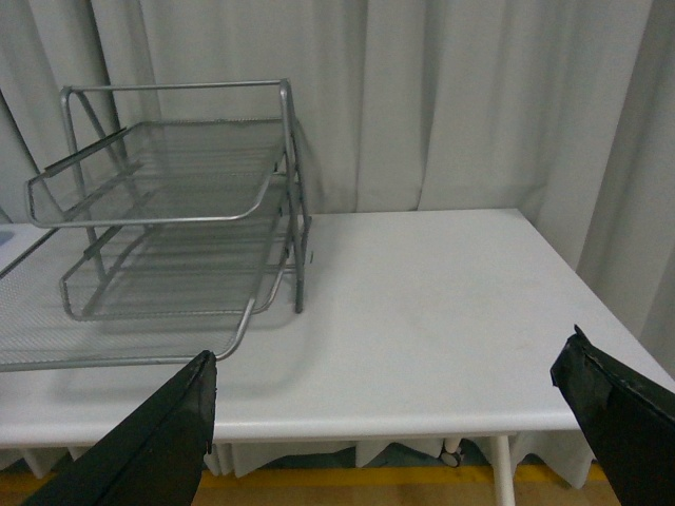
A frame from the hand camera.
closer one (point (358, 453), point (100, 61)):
point (100, 61)
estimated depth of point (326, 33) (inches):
22.9
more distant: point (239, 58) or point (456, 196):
point (456, 196)
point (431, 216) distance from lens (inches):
28.6
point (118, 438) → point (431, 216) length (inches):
27.3
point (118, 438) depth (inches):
2.8
